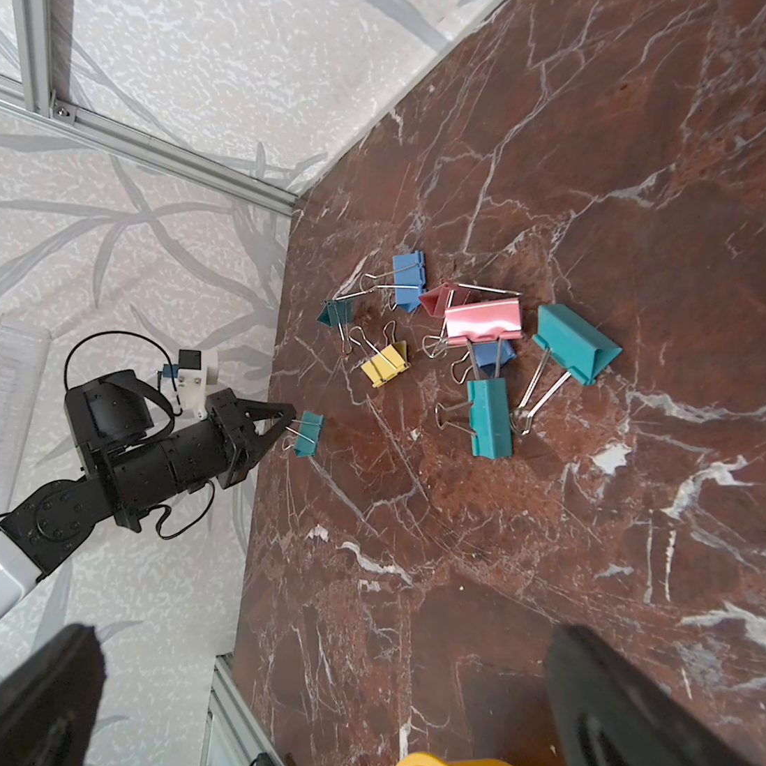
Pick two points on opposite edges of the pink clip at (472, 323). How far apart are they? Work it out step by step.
True size: about 5.1 cm
Endpoints: (446, 326), (520, 318)
Apparent size = sqrt((520 - 446)^2 + (326 - 318)^2) = 74 px
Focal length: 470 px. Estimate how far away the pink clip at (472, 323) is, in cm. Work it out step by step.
Distance from the camera = focal length * true size / apparent size = 470 * 5.1 / 74 = 32.4 cm
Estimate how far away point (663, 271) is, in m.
0.260
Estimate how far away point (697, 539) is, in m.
0.226
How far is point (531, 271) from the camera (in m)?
0.339
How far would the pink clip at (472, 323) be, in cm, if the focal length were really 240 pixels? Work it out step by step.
Distance from the camera = focal length * true size / apparent size = 240 * 5.1 / 74 = 16.5 cm
